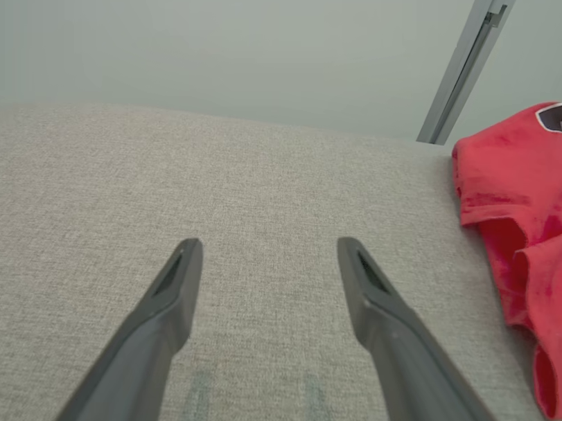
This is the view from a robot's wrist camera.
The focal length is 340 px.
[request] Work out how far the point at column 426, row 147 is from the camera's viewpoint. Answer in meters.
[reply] 0.389 meters
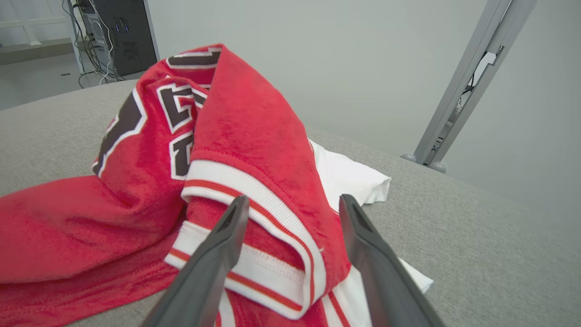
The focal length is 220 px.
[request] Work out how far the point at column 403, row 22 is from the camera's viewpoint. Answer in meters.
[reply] 0.440 meters
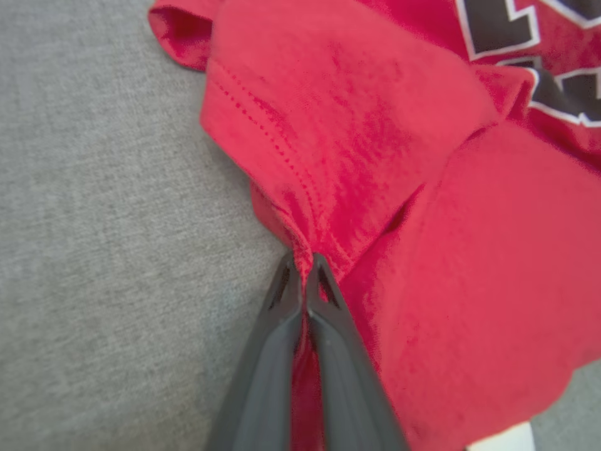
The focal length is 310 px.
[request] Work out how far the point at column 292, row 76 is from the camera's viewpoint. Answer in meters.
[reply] 0.103 meters
